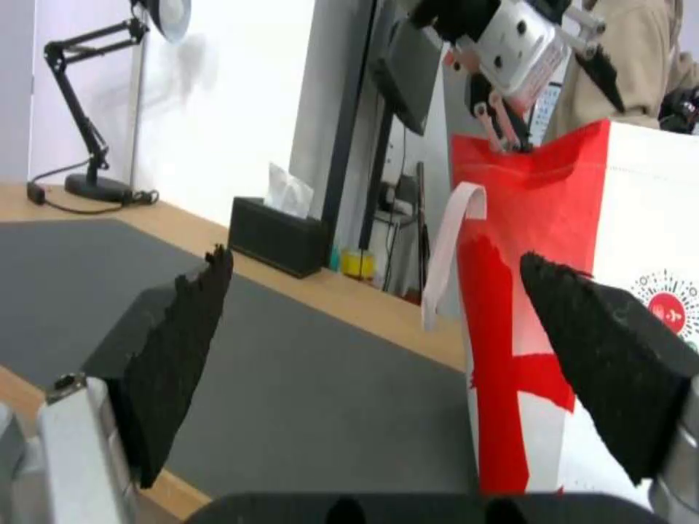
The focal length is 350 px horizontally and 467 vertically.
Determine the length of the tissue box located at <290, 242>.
262mm.
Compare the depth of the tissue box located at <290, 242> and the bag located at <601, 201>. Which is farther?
The tissue box.
